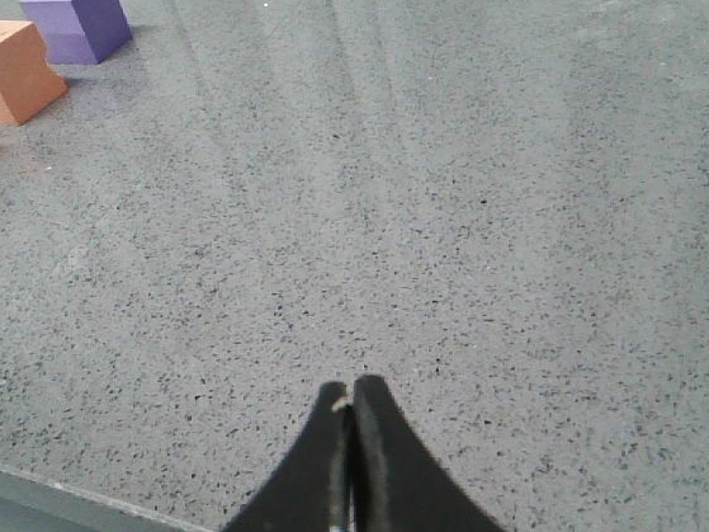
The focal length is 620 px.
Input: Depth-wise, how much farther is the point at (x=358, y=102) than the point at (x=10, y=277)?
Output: The point at (x=358, y=102) is farther from the camera than the point at (x=10, y=277) by 3.2 inches.
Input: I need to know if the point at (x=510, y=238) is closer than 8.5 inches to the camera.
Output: No.
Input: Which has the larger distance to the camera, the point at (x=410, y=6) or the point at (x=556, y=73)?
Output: Checking the point at (x=410, y=6) against the point at (x=556, y=73), the farther from the camera turns out to be the point at (x=410, y=6).
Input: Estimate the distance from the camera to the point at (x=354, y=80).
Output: The point at (x=354, y=80) lies at roughly 18.7 inches from the camera.
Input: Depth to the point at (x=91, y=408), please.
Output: Measured from the camera, the point at (x=91, y=408) is 11.2 inches away.
